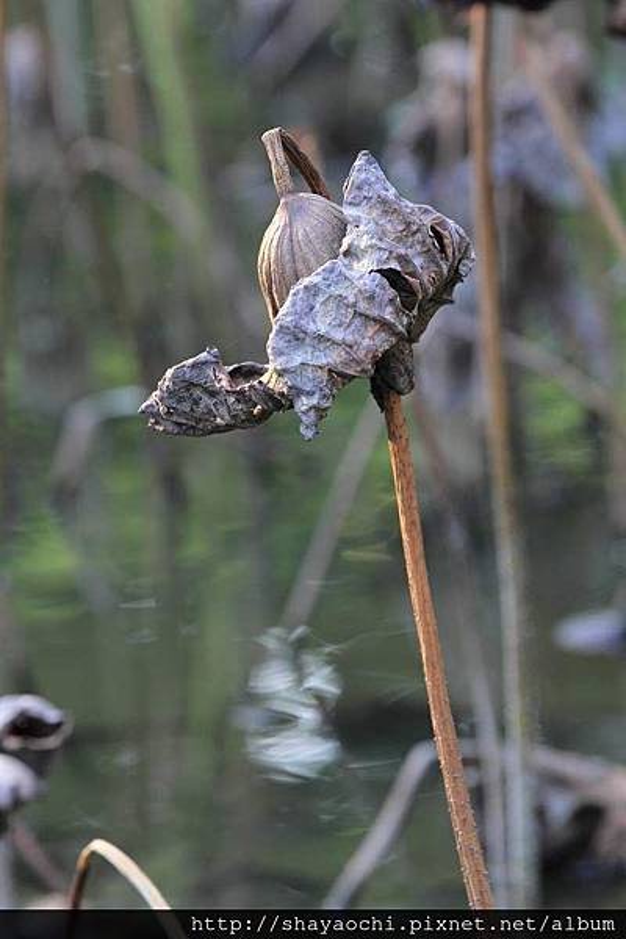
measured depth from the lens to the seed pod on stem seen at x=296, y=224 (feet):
4
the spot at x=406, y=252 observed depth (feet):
4
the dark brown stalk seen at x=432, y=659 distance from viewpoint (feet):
4
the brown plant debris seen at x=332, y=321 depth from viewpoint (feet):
4
